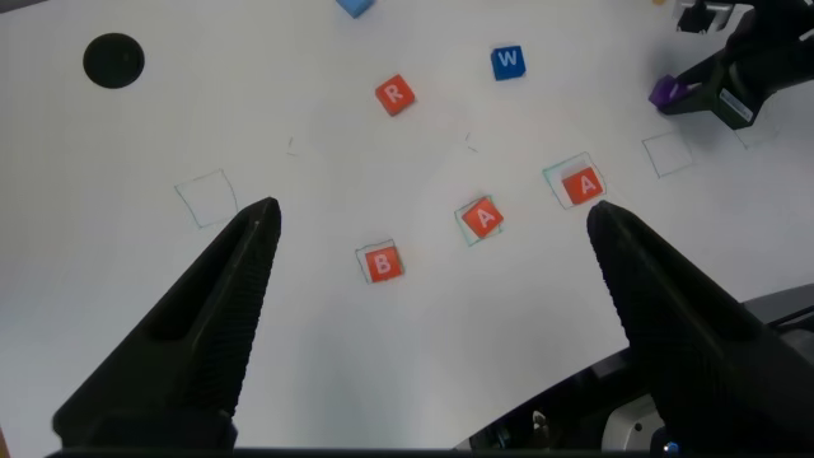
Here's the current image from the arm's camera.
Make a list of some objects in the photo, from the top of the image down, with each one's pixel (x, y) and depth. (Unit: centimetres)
- black round disc: [111, 60], 41.6 cm
- blue letter block: [508, 62], 43.5 cm
- red letter block: [396, 96], 42.1 cm
- red letter block: [583, 186], 44.3 cm
- red letter block: [483, 216], 41.9 cm
- red letter block: [383, 265], 40.8 cm

